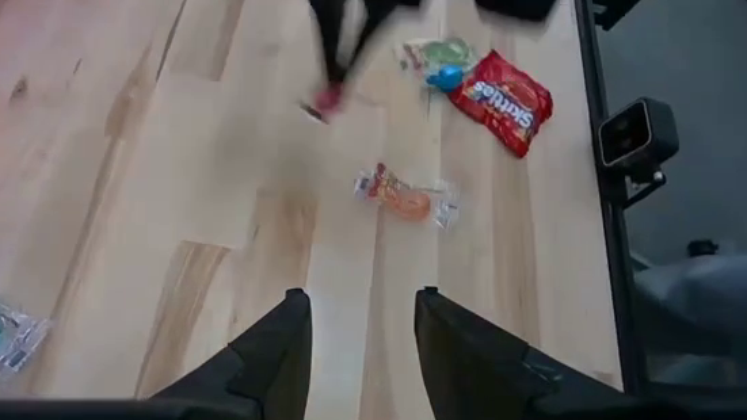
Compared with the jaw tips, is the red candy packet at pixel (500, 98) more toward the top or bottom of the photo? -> top
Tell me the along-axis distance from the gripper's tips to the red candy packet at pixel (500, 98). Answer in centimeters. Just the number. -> 28.2
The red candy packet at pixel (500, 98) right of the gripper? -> yes
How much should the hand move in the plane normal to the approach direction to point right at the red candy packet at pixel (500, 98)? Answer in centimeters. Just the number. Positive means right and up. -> (13.4, 3.6)
